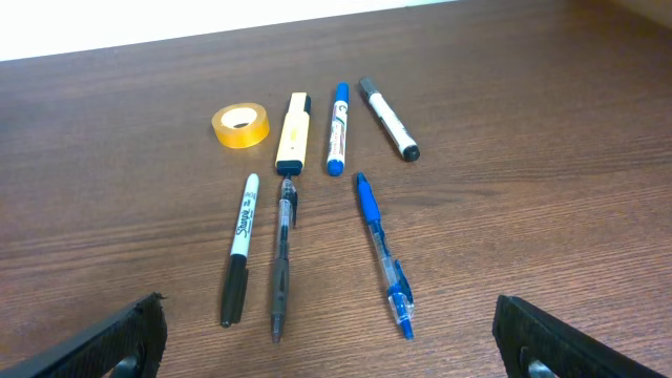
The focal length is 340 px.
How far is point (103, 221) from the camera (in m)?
0.29
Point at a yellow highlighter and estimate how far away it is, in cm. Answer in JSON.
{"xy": [290, 159], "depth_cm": 31.0}
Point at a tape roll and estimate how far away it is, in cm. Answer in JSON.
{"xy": [242, 120], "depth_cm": 35.6}
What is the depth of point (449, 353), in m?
0.20
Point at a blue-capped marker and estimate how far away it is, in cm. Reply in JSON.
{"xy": [400, 295], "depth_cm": 22.1}
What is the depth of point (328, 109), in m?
0.38
